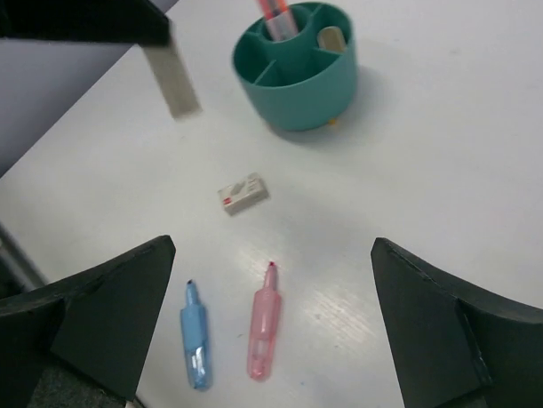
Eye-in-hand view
**Of the pink marker at pixel (x=263, y=332) and the surface at (x=162, y=311), which one is farther from the camera?
1: the surface at (x=162, y=311)
2: the pink marker at pixel (x=263, y=332)**
1

**Tell me the distance from the viewpoint to the blue marker at pixel (x=195, y=340).
1: 0.362 meters
2: 0.233 meters**
1

**camera to the tan eraser at pixel (x=175, y=79) distance pls
1: 0.122 meters
2: 0.066 meters
3: 0.225 meters**
3

**Let me know whether the surface at (x=427, y=271) is farther from the camera than 0.05 meters.
1: Yes
2: No**
1

